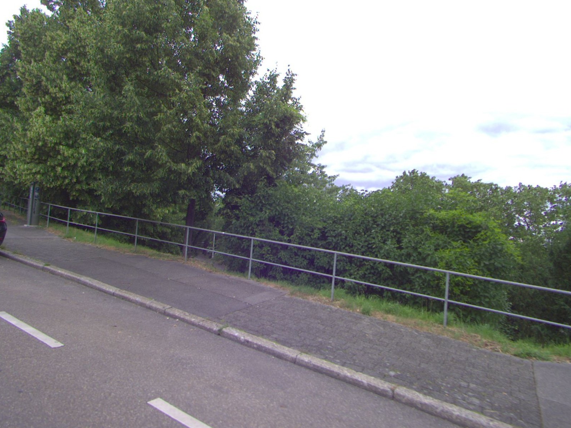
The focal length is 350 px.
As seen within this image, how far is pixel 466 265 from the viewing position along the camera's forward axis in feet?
23.0

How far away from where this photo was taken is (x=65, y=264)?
25.2ft

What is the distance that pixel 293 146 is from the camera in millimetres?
9523

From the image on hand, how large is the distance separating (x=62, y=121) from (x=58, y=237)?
14.9 ft

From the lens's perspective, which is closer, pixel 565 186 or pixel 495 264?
pixel 495 264

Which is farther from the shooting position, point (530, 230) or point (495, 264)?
point (530, 230)

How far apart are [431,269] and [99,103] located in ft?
26.5

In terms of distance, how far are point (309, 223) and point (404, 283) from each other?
2.66m

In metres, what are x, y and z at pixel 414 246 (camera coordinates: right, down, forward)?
(2.86, 0.70, 7.74)

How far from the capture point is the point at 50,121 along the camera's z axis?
13401mm

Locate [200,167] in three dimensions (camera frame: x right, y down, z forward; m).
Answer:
(-2.03, -1.08, 8.52)

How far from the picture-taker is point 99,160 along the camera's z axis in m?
8.34

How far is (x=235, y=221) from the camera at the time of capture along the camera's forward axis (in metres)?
8.87

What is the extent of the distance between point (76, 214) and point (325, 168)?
11386 mm

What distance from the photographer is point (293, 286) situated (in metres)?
8.85

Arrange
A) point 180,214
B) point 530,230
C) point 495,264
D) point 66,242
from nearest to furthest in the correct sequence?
point 495,264, point 66,242, point 180,214, point 530,230

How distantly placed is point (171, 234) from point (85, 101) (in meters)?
9.75

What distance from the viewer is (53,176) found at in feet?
42.6

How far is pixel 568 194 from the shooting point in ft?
127

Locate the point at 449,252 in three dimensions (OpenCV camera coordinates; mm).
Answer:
(3334, 752, 7106)

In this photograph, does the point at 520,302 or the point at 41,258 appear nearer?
the point at 41,258

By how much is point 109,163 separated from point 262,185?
372 centimetres

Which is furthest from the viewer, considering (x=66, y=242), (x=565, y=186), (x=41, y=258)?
(x=565, y=186)
